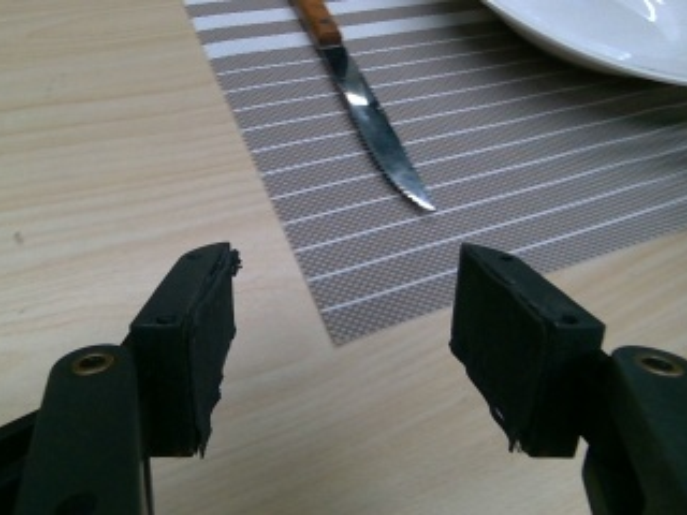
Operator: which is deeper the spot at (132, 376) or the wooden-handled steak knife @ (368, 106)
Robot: The wooden-handled steak knife @ (368, 106), it's more distant.
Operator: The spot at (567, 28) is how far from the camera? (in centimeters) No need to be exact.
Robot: Approximately 27 centimeters.
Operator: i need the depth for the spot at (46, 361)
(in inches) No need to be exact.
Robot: I'd estimate 5 inches.
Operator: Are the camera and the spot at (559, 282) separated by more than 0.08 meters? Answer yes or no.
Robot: yes
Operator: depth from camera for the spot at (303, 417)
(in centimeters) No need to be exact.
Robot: Approximately 14 centimeters.
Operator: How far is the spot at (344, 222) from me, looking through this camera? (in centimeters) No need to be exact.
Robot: Looks like 18 centimeters.
